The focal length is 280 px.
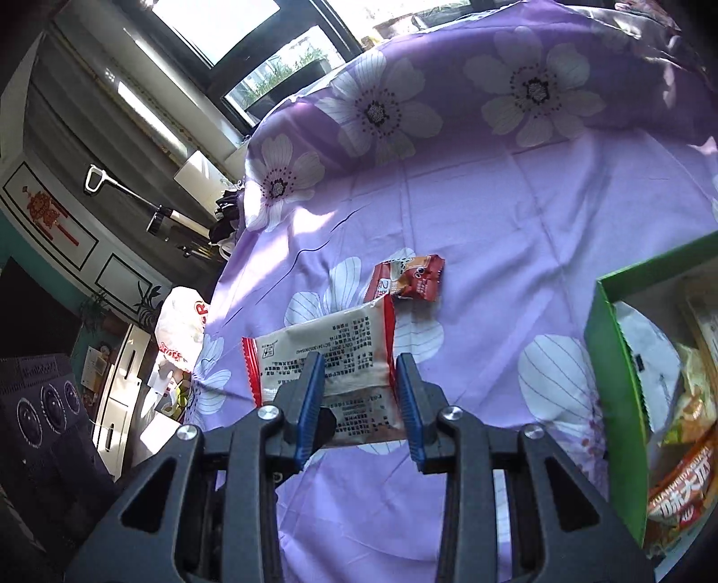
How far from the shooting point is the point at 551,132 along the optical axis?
28.8 centimetres

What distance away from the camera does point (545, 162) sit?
0.881 feet

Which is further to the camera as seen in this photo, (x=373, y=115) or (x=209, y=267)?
(x=209, y=267)

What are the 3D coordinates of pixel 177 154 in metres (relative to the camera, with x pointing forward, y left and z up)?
(0.966, 0.863, 0.650)

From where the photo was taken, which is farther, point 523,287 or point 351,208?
point 351,208

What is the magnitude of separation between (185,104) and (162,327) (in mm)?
1025

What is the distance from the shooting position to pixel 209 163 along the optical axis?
3.087 feet

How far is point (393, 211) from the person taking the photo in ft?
1.229

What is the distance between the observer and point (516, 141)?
319 millimetres

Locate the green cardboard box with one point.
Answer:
(614, 386)

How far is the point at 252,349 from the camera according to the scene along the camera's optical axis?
13.9cm

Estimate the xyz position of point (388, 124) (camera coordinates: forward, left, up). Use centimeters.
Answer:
(44.7, -5.1, 31.4)

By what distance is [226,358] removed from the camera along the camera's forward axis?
1.281 ft

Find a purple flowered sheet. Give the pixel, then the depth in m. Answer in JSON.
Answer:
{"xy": [515, 215], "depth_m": 0.258}

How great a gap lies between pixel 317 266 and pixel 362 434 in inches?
12.20

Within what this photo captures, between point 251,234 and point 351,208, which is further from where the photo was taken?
point 251,234

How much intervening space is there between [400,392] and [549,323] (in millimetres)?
163

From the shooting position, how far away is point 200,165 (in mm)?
897

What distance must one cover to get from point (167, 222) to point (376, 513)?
1.391 meters
